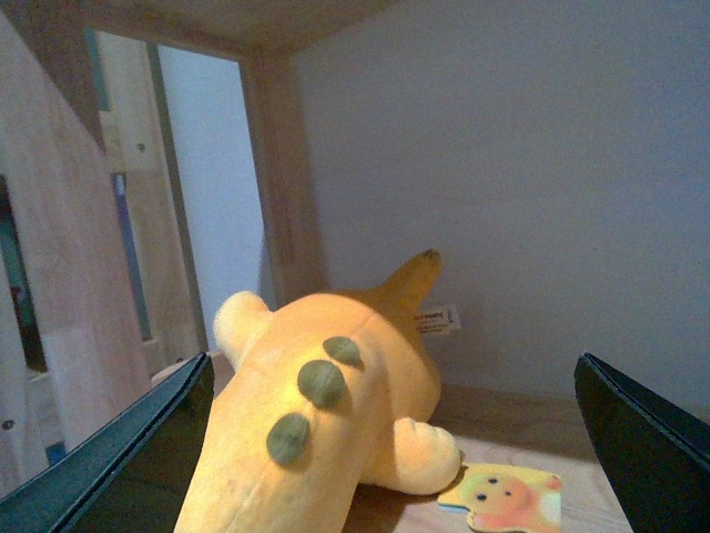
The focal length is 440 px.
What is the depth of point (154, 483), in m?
0.076
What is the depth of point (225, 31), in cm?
46.7
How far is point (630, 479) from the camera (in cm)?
8.3
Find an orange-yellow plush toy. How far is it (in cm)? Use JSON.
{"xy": [322, 411], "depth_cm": 22.8}
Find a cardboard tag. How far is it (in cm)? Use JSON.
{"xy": [506, 498], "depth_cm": 28.3}
